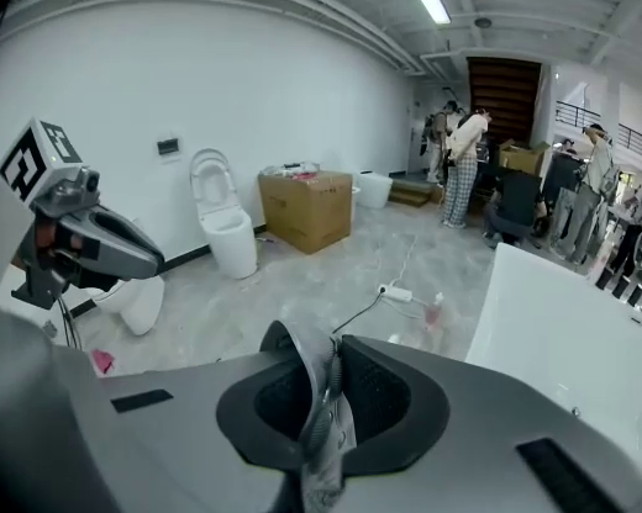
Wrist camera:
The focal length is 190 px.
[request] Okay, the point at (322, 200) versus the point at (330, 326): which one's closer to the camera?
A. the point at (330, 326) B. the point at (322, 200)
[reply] A.
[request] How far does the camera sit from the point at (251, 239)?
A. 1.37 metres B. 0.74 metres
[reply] A.
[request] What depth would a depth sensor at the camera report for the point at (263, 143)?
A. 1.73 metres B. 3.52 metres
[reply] A.
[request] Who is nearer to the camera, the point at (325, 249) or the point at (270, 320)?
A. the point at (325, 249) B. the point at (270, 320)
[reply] B.
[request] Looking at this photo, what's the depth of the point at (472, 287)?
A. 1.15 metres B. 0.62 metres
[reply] A.
